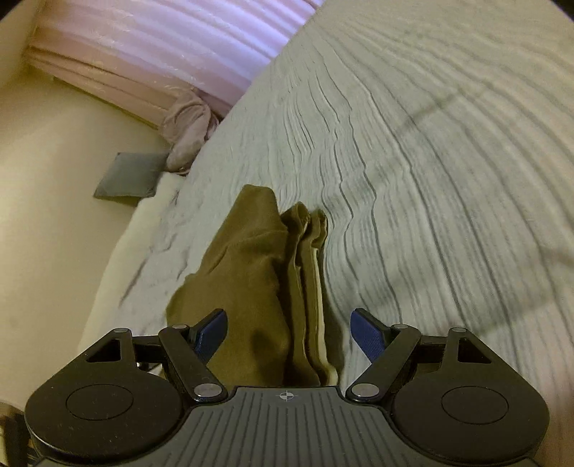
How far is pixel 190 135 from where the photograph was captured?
1438 mm

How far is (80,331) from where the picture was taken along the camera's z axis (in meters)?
1.05

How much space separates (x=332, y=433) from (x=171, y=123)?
192.9cm

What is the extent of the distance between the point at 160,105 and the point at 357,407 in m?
2.01

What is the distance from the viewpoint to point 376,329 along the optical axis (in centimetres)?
9.1

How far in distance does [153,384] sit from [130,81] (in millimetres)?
2031

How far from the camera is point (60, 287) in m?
1.08

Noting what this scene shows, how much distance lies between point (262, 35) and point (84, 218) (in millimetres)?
1562

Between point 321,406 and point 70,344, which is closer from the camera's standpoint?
point 321,406

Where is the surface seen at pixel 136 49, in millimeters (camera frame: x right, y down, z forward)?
(-912, -1280, 1200)

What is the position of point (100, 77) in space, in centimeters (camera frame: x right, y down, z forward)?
(-126.3, -120.1, 131.1)

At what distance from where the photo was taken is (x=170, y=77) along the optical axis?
1.40 meters

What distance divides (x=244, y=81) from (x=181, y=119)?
0.49 meters

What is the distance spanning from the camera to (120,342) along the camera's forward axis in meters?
0.07

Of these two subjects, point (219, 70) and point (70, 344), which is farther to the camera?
point (219, 70)

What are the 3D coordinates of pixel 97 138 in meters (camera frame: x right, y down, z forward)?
(-1.281, -0.760, 1.471)

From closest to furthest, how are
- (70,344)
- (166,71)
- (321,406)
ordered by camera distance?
(321,406), (70,344), (166,71)

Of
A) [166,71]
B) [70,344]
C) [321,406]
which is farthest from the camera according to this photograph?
[166,71]

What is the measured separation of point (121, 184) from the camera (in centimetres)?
135.3

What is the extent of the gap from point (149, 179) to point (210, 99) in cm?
67.5

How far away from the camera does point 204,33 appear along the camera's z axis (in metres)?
1.19

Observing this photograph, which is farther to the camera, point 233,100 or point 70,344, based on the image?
point 233,100

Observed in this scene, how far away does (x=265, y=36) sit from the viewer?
122.0 centimetres
